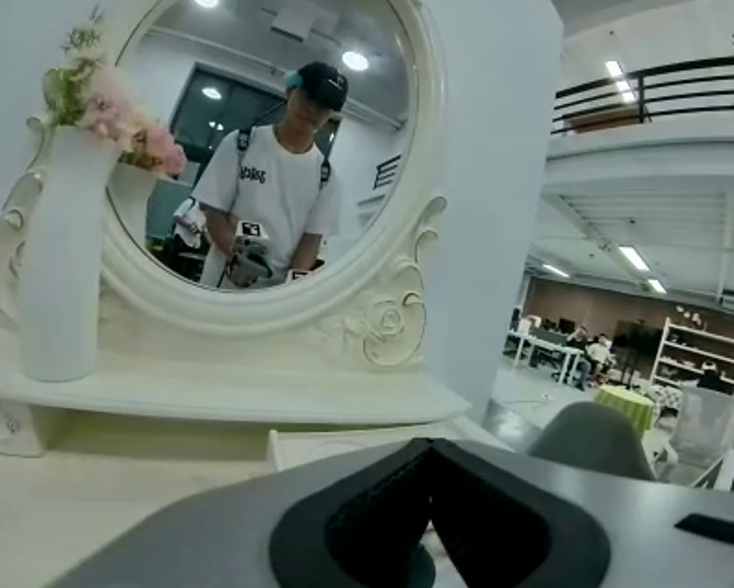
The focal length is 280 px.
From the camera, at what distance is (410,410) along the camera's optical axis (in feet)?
1.167

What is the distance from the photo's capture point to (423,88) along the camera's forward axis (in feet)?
1.358

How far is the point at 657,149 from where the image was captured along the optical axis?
4.435ft

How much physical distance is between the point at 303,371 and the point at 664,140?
282.3 centimetres

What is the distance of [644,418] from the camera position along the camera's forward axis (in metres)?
1.703

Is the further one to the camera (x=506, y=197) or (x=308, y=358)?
(x=506, y=197)

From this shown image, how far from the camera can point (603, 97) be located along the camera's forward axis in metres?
1.919

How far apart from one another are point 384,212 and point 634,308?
241.66 inches

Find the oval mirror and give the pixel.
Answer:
[271,128]

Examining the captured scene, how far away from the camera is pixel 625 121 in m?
1.756

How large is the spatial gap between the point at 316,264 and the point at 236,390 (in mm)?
194

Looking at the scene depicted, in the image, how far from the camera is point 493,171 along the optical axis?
20.70 inches

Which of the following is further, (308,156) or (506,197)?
(506,197)

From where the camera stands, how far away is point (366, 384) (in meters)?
0.424

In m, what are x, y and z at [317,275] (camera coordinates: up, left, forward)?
(0.026, 0.070, 0.399)

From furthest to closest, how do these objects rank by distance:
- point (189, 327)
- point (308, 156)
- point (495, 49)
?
1. point (495, 49)
2. point (308, 156)
3. point (189, 327)

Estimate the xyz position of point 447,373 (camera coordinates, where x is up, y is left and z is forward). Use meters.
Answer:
(-0.170, -0.166, 0.556)

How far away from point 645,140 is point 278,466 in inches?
114.59
